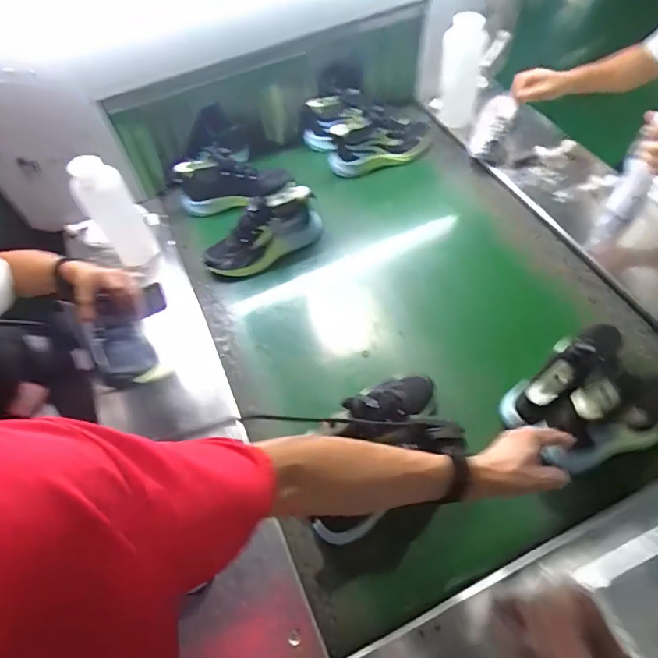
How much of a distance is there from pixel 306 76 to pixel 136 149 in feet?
1.555

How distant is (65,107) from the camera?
945 mm

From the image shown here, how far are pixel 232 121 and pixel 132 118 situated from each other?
0.779 feet

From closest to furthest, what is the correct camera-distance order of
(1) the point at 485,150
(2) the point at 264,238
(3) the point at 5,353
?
(3) the point at 5,353
(2) the point at 264,238
(1) the point at 485,150

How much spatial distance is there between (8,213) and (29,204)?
2.48 inches

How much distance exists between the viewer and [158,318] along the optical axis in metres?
1.109

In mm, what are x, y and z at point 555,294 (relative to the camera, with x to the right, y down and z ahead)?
(546, -84, 1113)

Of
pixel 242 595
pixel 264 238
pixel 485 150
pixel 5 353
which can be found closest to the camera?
pixel 5 353

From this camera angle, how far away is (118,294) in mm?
755

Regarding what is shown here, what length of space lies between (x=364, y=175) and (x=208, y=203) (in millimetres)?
406

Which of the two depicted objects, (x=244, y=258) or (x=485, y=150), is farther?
(x=485, y=150)

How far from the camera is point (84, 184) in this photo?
0.900m

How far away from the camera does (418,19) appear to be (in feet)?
3.610

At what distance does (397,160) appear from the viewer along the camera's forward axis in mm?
1200

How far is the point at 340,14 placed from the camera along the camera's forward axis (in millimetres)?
1019

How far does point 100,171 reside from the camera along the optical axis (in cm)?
92.7

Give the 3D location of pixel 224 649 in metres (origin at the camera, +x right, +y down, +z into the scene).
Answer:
(-0.148, 0.452, 0.650)

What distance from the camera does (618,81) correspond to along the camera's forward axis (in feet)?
3.634

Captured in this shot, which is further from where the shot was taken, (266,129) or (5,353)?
(266,129)

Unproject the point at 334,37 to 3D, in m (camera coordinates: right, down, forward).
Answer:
(0.014, -0.677, 1.074)

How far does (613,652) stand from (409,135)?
47.27 inches

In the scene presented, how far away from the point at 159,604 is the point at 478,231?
110.0 cm

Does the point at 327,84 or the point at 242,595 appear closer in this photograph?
the point at 242,595
